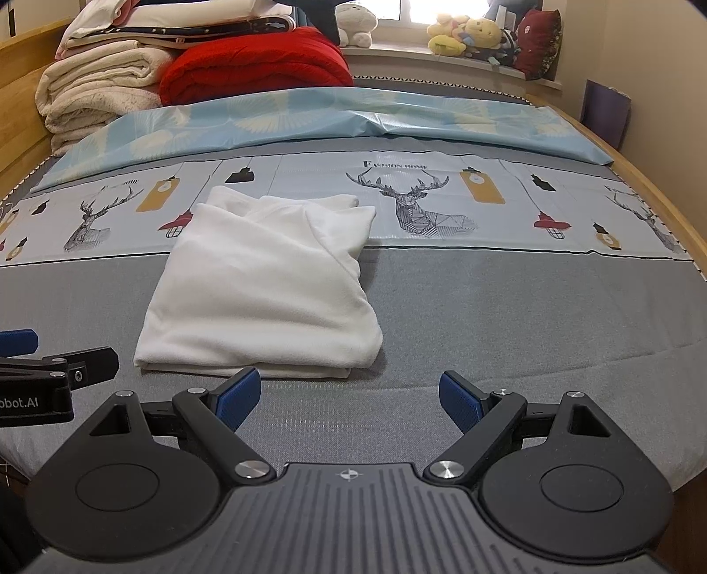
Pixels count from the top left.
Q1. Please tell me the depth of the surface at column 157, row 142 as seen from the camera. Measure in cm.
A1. 67.5 centimeters

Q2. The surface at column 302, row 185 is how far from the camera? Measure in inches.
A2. 20.8 inches

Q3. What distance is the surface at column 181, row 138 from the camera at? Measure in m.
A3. 0.680 meters

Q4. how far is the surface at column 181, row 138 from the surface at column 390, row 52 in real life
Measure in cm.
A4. 92.0 centimeters

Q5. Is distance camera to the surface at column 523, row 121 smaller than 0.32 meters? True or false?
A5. False

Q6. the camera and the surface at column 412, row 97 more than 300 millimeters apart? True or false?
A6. True

